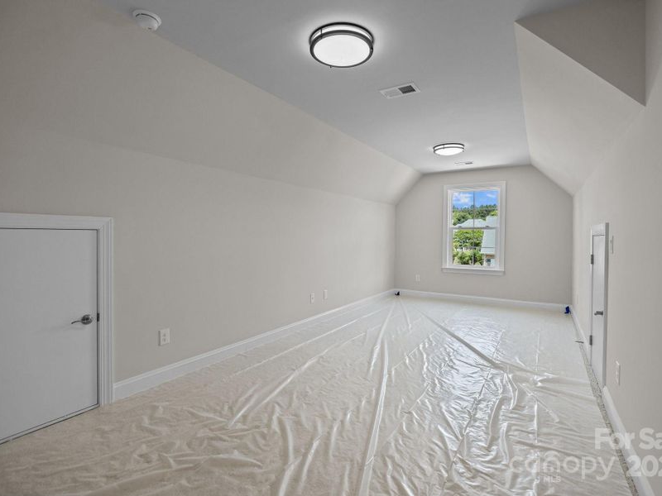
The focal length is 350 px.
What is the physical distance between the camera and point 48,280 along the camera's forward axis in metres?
2.48

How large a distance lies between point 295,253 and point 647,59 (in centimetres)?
386

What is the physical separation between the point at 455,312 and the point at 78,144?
17.8 feet

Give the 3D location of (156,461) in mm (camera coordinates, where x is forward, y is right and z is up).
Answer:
(2072, -1016, -1253)

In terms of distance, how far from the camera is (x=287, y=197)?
4613 millimetres

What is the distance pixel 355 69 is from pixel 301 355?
113 inches

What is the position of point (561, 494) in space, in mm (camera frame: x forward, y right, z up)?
(1751, 1191, -1274)

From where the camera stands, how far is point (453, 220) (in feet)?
23.0

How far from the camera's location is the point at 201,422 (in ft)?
8.17

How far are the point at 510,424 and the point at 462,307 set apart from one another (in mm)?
4036

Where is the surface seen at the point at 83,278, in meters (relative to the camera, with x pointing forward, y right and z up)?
(2.65, -1.84, -0.23)

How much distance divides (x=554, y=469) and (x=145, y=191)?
139 inches

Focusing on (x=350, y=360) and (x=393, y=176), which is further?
(x=393, y=176)

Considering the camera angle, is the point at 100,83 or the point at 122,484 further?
the point at 100,83

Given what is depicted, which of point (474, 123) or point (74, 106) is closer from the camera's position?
point (74, 106)

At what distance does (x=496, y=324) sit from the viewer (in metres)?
5.06

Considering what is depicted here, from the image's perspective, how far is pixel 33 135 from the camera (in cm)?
237

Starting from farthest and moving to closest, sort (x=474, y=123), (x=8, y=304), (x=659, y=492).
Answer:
(x=474, y=123)
(x=8, y=304)
(x=659, y=492)

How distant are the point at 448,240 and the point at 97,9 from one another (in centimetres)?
639

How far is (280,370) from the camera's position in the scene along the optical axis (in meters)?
3.41

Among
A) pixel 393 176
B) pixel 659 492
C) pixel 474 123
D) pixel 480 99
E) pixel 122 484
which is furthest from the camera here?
pixel 393 176

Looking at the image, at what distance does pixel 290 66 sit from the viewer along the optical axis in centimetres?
273

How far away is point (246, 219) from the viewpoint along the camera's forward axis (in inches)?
158
